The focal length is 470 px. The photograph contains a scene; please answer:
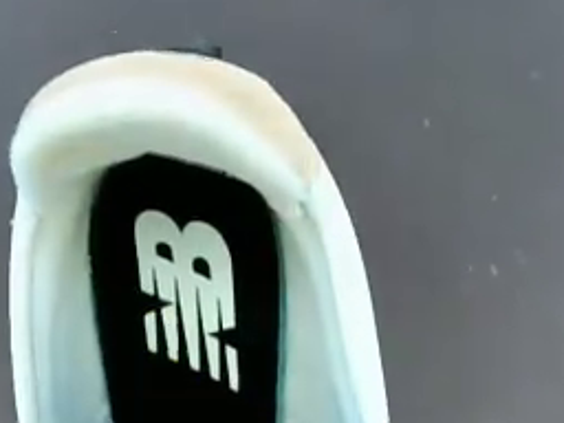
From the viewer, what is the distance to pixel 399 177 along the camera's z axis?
19.0cm

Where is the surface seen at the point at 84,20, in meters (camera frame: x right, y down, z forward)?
(-0.082, -0.088, 0.182)

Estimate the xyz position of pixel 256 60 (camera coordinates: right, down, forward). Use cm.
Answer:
(-0.8, -6.3, 18.8)

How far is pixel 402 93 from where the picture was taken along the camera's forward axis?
0.193 metres

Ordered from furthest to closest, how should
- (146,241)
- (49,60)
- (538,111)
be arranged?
(538,111) → (49,60) → (146,241)

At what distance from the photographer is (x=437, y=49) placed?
19.7cm

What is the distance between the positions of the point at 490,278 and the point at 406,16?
12.0 cm

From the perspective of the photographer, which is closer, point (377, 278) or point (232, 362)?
point (232, 362)

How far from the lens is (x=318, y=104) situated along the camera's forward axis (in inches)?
7.44

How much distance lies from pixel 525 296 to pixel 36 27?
0.252 metres

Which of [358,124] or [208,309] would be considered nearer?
[208,309]

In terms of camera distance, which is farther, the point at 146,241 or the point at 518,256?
the point at 518,256

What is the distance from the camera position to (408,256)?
189 millimetres

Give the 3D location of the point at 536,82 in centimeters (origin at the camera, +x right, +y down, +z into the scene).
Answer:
(12.8, -6.7, 20.1)

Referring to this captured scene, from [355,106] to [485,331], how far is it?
4.39 inches

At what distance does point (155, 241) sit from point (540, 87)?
196 mm

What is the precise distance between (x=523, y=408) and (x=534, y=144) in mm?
124

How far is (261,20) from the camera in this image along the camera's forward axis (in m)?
0.189

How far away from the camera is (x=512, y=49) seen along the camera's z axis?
7.92 inches

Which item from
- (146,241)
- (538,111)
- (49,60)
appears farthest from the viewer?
(538,111)

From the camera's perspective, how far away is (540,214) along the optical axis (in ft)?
0.646

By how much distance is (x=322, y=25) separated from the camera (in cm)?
19.2

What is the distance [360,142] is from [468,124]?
0.053 meters
